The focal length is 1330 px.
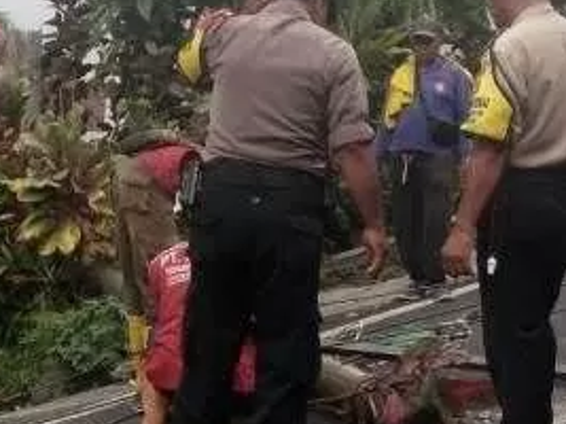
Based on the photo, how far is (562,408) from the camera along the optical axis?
18.9ft

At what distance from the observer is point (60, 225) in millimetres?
9035

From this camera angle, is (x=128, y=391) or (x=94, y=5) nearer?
(x=128, y=391)

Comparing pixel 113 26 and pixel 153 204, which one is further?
pixel 113 26

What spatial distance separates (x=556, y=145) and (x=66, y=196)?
17.1 ft

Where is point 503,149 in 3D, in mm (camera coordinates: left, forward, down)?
(-737, 4483, -208)

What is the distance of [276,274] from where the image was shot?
4327 millimetres

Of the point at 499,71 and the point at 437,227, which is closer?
the point at 499,71

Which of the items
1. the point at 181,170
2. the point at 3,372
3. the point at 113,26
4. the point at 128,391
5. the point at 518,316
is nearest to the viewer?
the point at 518,316

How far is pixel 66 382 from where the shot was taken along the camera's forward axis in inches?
318

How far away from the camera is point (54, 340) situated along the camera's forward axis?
8374 millimetres

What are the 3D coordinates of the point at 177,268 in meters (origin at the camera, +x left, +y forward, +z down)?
(0.41, 5.20, 0.22)

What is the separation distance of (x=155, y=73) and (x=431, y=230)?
3.18m

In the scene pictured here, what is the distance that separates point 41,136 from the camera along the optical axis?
942cm

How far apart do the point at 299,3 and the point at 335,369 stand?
1686mm

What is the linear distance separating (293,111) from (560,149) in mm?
911

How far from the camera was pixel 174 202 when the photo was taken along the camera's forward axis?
542 centimetres

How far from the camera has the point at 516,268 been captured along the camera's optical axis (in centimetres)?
448

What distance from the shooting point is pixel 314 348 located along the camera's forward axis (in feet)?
14.6

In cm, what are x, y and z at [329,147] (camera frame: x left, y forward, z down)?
(-15, 446, -21)

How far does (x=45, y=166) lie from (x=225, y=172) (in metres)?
5.08

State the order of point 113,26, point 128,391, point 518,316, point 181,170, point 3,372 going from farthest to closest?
point 113,26 > point 3,372 > point 128,391 > point 181,170 > point 518,316

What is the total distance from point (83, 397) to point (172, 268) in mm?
2635
